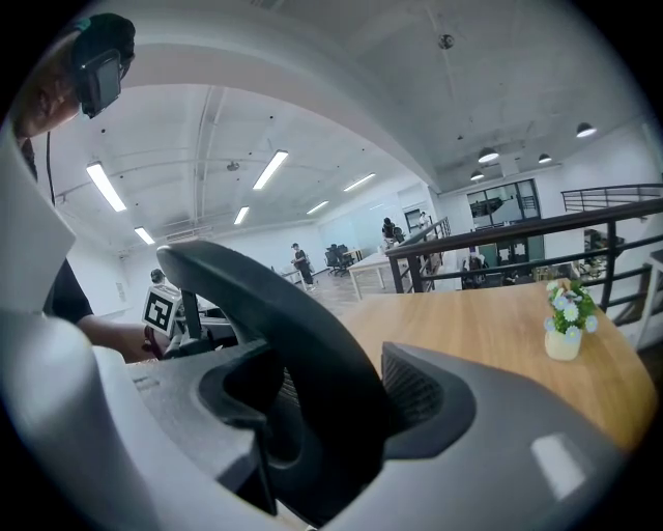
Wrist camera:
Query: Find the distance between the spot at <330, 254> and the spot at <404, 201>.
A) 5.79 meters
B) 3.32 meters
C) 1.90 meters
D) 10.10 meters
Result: B) 3.32 meters
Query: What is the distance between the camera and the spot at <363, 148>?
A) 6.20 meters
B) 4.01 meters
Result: B) 4.01 meters
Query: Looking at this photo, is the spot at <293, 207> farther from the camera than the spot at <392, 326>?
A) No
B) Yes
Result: B) Yes
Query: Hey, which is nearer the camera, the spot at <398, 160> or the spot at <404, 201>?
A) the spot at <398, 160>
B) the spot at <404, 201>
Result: A) the spot at <398, 160>
